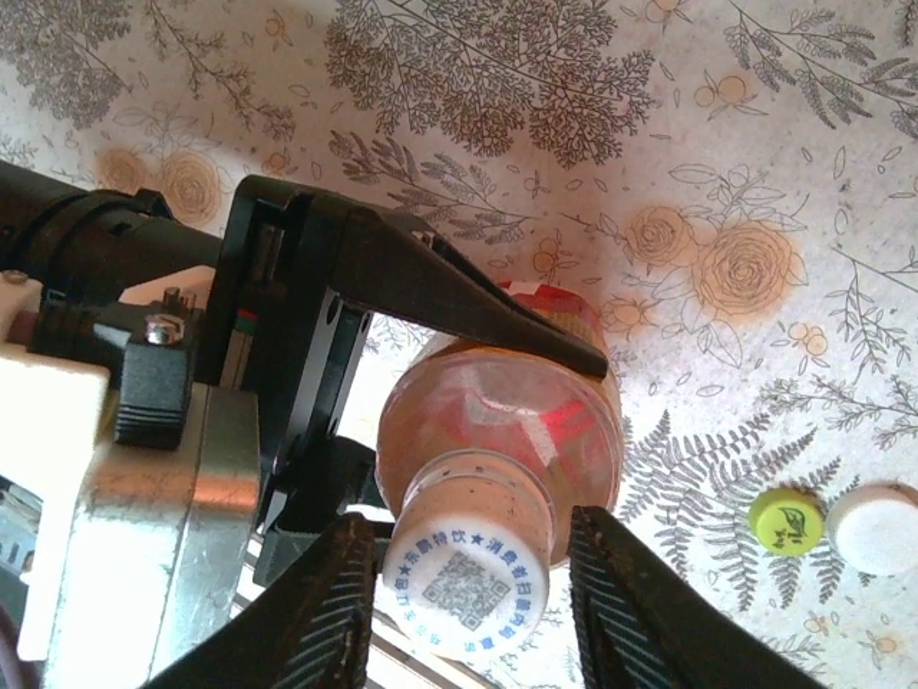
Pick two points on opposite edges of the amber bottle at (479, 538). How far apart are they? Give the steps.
True size ≈ 6.8 cm
Edge pixels: (452, 657), (522, 355)
Size in pixels = √((522 − 452)² + (657 − 355)²) = 310 px
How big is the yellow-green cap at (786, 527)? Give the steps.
True size ≈ 3.2 cm
Edge pixels: (786, 487), (786, 556)
Size in pixels = 556 − 487 = 69 px
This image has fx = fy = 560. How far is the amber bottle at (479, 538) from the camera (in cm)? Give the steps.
Distance from the camera = focal length × true size / size in pixels = 560 × 6.8 / 310 = 12.3 cm
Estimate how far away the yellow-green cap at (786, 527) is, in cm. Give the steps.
Distance from the camera = focal length × true size / size in pixels = 560 × 3.2 / 69 = 26.0 cm
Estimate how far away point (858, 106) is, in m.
0.229
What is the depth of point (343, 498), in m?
0.168
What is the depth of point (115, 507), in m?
0.074
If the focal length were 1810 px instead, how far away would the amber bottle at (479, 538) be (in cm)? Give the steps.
Distance from the camera = focal length × true size / size in pixels = 1810 × 6.8 / 310 = 39.7 cm
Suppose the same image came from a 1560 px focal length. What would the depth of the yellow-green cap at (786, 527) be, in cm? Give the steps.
Distance from the camera = focal length × true size / size in pixels = 1560 × 3.2 / 69 = 72.3 cm
